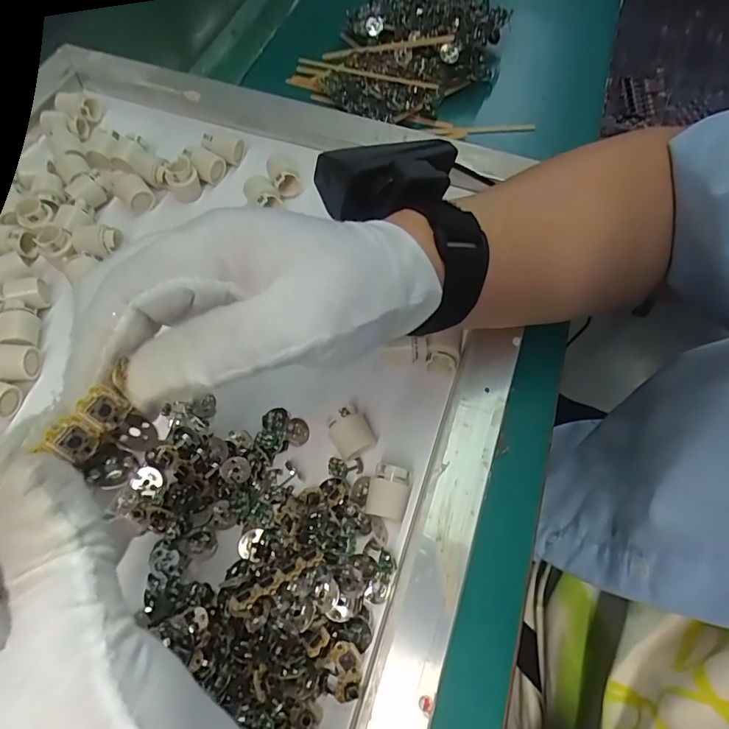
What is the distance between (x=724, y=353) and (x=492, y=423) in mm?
111

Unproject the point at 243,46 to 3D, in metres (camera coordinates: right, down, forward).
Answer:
(-0.110, -0.288, 0.444)

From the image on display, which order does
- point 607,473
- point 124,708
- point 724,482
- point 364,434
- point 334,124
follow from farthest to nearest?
point 334,124 → point 607,473 → point 364,434 → point 724,482 → point 124,708

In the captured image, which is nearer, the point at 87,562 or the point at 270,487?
the point at 87,562

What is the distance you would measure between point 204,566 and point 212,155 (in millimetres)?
276

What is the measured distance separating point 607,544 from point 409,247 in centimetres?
18.9

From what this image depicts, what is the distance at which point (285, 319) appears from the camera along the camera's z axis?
15.1 centimetres

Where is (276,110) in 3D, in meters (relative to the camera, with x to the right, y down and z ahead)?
(-0.067, -0.195, 0.376)

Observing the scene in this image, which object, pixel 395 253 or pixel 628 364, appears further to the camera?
pixel 628 364

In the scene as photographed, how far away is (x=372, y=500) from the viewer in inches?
9.85

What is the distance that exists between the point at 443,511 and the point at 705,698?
116 mm

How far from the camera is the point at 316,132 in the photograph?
368mm

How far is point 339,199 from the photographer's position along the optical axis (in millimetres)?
232

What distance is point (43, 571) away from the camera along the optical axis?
12.0cm

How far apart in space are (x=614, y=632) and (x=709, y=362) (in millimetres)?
142

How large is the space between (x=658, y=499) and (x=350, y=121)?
319mm

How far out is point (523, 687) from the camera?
31.5cm

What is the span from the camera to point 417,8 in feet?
1.367

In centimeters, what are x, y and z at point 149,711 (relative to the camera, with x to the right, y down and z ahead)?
(-4.9, 7.9, 11.2)

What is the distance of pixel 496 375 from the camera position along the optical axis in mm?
281

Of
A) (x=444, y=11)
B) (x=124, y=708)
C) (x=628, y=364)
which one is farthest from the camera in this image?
(x=628, y=364)

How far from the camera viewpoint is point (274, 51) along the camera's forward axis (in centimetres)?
43.7

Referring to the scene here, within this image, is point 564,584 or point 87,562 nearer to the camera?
point 87,562
